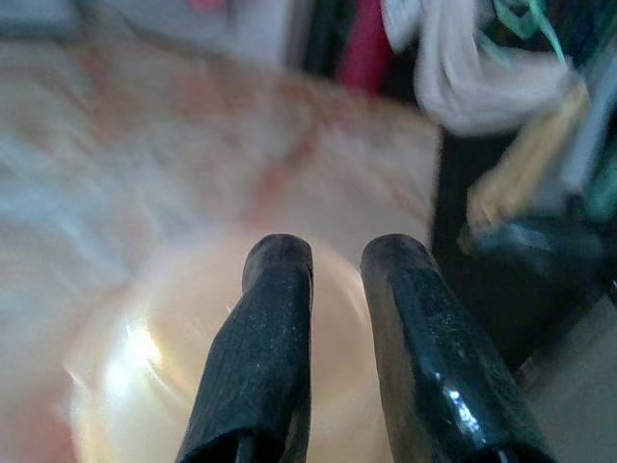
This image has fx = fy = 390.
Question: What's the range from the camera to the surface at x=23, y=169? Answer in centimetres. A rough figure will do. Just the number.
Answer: 28

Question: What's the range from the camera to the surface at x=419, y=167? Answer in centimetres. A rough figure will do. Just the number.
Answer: 46

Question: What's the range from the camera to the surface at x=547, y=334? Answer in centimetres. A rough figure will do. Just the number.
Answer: 87

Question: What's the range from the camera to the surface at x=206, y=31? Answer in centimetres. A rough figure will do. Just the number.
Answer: 77

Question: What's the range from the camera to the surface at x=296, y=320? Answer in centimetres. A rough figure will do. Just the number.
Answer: 7

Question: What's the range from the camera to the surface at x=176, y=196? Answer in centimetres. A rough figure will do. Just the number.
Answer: 30

